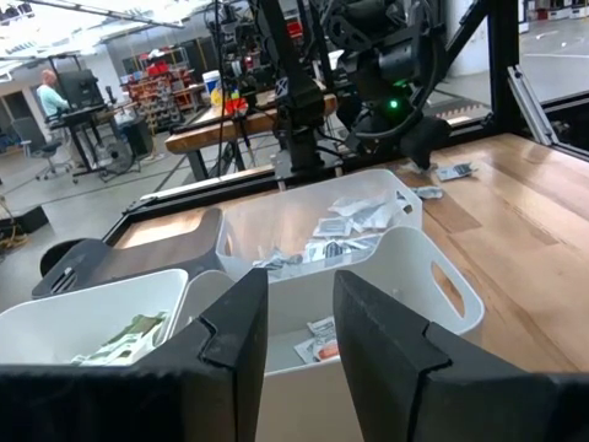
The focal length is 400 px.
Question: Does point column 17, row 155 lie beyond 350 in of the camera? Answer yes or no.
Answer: no

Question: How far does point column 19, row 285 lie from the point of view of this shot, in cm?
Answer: 261.7 cm.

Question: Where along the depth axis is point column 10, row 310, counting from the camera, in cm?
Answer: Looks like 36.5 cm.

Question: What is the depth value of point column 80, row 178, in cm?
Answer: Point column 80, row 178 sits about 455.3 cm away.

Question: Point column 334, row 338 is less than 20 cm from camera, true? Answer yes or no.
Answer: no

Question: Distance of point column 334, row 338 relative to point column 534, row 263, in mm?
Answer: Straight line: 207 mm.

